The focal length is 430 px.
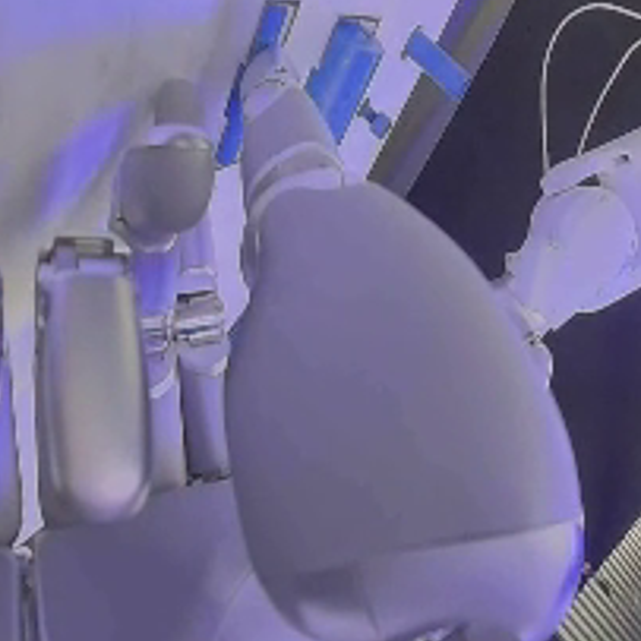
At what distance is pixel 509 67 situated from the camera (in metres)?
0.648

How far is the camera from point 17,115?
0.075 m

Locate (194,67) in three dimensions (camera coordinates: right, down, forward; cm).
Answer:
(-3.8, -6.2, 11.6)

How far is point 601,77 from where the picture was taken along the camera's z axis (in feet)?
1.930

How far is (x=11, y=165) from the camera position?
0.082m

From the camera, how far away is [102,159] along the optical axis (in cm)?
10.9

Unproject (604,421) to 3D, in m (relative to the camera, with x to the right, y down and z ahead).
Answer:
(0.739, 0.233, 0.993)

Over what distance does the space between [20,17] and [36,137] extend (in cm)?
2.8

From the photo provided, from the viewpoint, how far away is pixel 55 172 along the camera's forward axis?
96 mm

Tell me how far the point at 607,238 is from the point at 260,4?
340 mm

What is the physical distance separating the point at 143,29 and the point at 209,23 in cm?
2.5

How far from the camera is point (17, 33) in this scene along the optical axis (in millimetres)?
63

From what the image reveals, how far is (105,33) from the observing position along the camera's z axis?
0.082 m

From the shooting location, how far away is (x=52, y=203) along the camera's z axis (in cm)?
10.2

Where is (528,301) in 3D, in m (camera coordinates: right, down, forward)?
(0.191, -0.008, 0.371)

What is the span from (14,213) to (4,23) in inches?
1.80

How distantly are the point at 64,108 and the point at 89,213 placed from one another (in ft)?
0.121
